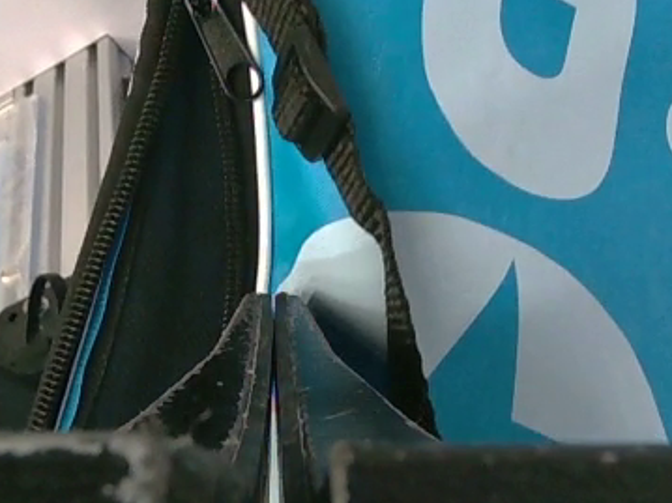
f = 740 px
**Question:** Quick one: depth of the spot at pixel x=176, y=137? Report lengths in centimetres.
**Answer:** About 15.5 cm.

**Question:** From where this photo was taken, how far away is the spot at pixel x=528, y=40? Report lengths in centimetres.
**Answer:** It's 15.9 cm away.

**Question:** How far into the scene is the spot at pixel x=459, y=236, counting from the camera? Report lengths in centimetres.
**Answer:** 14.7 cm, roughly.

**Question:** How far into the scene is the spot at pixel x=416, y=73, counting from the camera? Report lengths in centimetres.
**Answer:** The camera is 14.5 cm from the spot at pixel x=416, y=73.

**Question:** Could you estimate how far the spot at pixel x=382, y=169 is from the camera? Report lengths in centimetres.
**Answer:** About 14.1 cm from the camera.

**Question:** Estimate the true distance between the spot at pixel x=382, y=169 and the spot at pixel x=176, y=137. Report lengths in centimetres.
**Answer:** The distance is about 4.6 cm.

